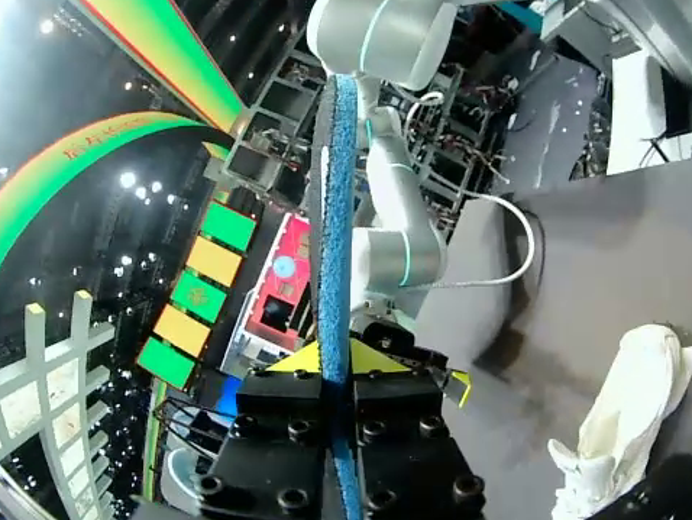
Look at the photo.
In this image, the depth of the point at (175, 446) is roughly 4.59 meters.
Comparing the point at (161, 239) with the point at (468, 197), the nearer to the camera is the point at (468, 197).
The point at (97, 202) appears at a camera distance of 3.94 meters.
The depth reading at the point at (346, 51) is 0.32 meters.
